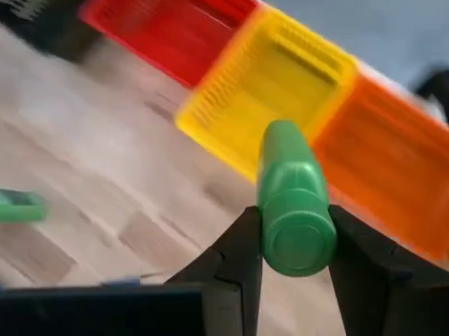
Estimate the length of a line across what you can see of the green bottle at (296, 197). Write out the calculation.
Actual span ≈ 2.4 cm
Opposite edges: (256, 202), (327, 194)
Span in the image = √((327 − 256)² + (202 − 194)²) = 71 px
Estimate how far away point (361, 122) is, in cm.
33.4
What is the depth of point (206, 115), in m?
0.32
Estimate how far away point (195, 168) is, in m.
0.34
